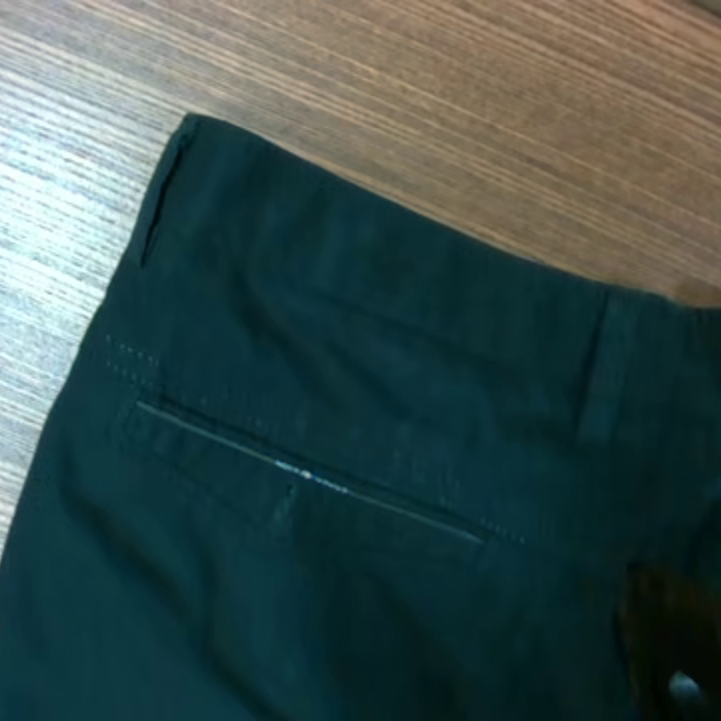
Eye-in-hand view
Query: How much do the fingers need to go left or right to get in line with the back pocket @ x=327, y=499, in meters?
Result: My estimate is 0.007 metres right.
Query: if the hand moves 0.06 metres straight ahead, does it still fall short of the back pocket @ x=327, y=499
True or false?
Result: True.
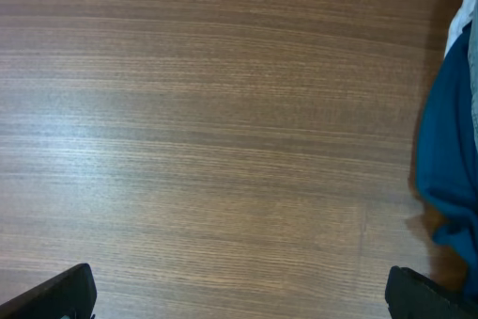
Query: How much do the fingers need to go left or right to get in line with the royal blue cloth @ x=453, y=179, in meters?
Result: My estimate is 0.199 metres right.
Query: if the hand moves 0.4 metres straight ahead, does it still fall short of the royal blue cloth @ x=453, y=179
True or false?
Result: False.
